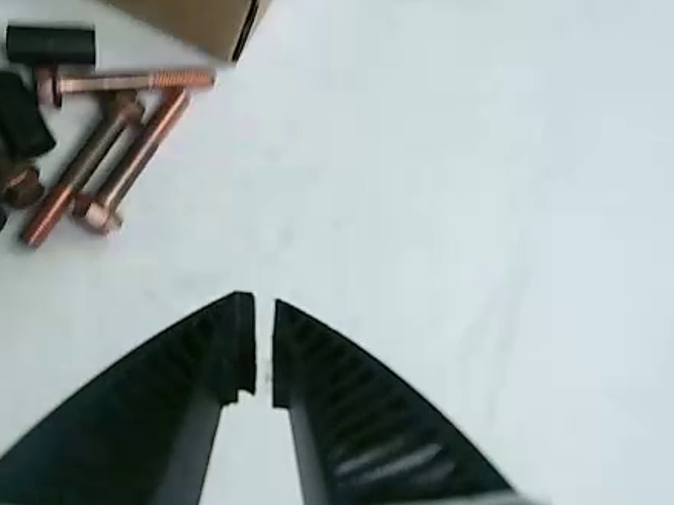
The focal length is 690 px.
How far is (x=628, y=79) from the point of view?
0.37 m

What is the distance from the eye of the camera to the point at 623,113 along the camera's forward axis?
35.7 centimetres

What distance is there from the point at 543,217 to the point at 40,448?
269 millimetres

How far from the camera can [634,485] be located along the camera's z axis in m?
0.29

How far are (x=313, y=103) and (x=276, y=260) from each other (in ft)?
0.25

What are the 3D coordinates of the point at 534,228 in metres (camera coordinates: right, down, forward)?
(0.089, -0.011, 0.319)

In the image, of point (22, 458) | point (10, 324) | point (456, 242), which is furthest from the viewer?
point (456, 242)

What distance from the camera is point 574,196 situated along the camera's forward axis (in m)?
0.33

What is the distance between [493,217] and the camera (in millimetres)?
315

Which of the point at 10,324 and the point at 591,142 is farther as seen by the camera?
the point at 591,142

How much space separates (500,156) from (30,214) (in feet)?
0.68

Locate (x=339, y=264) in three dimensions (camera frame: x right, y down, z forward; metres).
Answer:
(0.001, 0.005, 0.286)

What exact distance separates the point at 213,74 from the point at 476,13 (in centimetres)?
14.7

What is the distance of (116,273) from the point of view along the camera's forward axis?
0.846ft

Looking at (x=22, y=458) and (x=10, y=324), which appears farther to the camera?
(x=10, y=324)

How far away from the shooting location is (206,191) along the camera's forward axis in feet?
0.91

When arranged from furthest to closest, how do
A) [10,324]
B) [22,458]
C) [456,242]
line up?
[456,242] > [10,324] > [22,458]

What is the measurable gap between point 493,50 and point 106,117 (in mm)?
193

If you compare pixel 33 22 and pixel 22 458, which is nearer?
pixel 22 458

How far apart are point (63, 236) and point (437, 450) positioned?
20.0 cm

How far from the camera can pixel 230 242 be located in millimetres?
275

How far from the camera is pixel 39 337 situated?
0.803 ft

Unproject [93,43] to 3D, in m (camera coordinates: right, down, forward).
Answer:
(-0.096, -0.082, 0.266)
